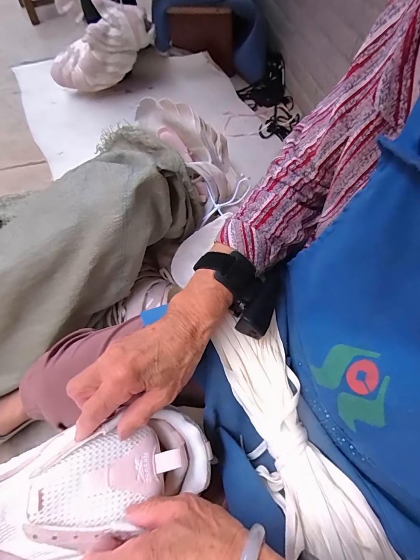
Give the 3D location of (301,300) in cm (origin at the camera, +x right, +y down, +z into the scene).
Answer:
(9.0, 2.0, 29.2)

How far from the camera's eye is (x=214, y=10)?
44.84 inches

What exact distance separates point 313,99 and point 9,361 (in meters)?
1.222

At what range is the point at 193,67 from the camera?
1.276 m

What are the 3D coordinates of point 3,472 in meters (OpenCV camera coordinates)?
(-0.185, 0.173, 0.286)

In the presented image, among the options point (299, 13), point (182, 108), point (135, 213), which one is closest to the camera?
point (135, 213)

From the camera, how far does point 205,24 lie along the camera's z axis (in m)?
1.188

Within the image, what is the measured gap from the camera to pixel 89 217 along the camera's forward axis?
1.641 ft

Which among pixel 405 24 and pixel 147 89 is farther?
pixel 147 89

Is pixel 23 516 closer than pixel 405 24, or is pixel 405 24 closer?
pixel 405 24

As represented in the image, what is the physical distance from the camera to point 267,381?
0.313m

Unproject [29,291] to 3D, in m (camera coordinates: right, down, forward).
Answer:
(-0.304, 0.019, 0.527)

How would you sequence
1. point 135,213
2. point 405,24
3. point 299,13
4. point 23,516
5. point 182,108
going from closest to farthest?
point 405,24, point 23,516, point 135,213, point 182,108, point 299,13

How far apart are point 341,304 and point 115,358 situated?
19.1cm

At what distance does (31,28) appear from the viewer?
1816 mm

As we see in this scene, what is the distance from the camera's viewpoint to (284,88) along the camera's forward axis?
4.160ft

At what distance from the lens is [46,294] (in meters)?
0.531

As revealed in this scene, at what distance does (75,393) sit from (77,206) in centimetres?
34.1

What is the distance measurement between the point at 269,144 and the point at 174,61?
60.0 cm

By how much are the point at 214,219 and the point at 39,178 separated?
2.617 ft

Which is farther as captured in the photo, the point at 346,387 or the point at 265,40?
the point at 265,40

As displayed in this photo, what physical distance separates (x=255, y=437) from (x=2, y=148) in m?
1.352

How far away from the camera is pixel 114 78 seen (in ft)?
4.167
